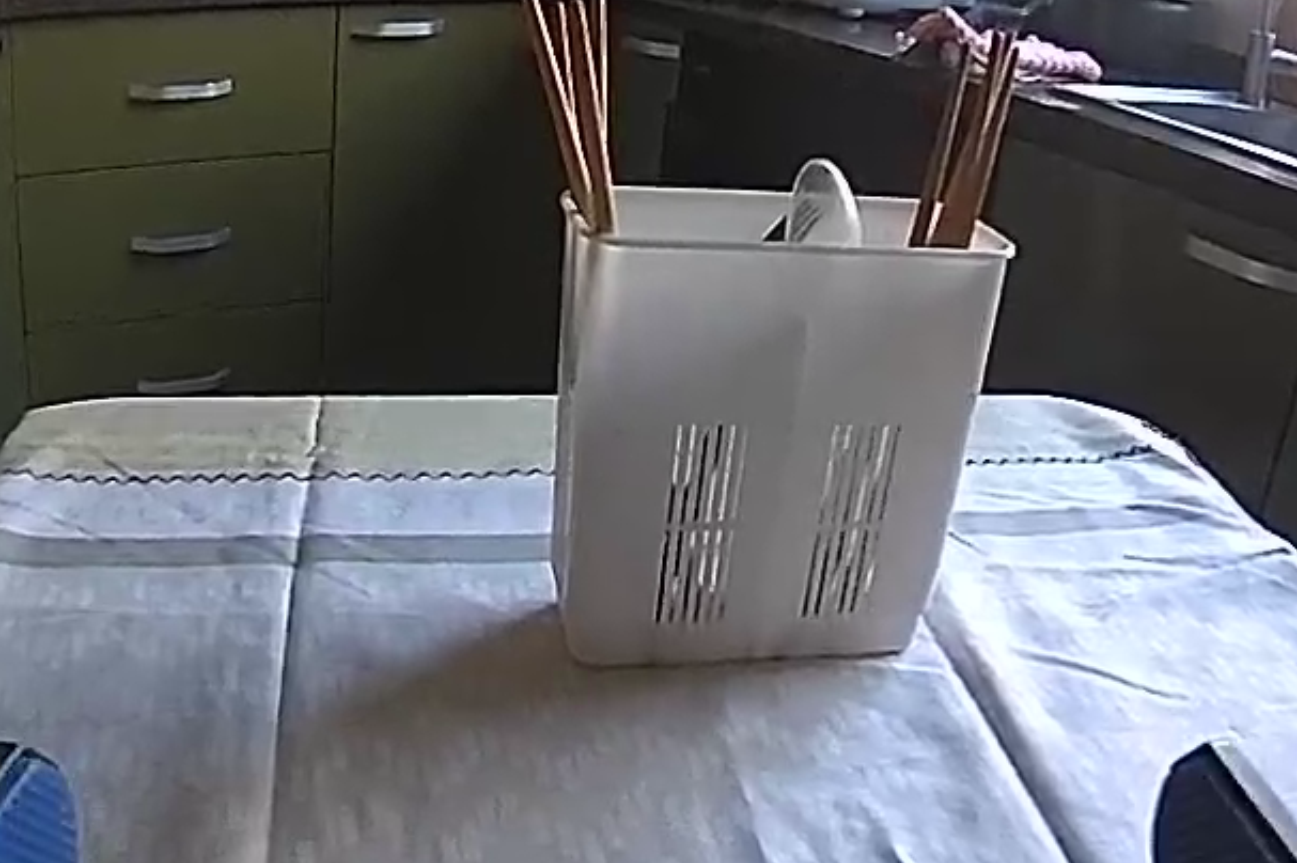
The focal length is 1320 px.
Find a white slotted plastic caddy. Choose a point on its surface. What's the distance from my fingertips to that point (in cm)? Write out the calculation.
Where the fingertips would meet: at (608, 739), depth ~ 13.1 cm
White slotted plastic caddy: at (757, 456), depth ~ 43.1 cm
Ahead = object depth - fingertip depth = 43.1 - 13.1 = 30.0 cm
Right of the fingertips ~ 4.9 cm
Down from the fingertips ~ -1.5 cm
Straight-line distance = sqrt(ahead**2 + right**2 + down**2) = sqrt(30.0**2 + 4.9**2 + (-1.5)**2) = 30.4 cm
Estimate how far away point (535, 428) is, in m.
0.639
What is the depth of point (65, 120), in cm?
166.3
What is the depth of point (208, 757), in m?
0.393
